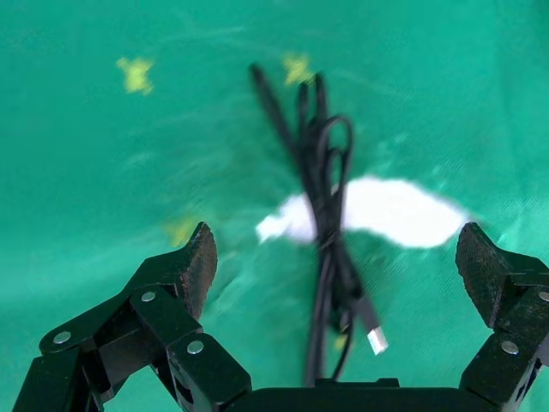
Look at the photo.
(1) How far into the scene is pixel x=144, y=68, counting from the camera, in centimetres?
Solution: 16.4 cm.
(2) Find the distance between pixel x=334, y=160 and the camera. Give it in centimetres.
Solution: 16.9 cm.
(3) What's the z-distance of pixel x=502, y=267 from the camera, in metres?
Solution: 0.107 m.
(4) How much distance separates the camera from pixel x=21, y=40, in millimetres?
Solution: 162 mm.
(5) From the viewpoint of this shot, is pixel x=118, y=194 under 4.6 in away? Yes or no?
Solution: No.
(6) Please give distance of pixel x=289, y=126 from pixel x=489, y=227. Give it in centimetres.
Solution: 11.0 cm.
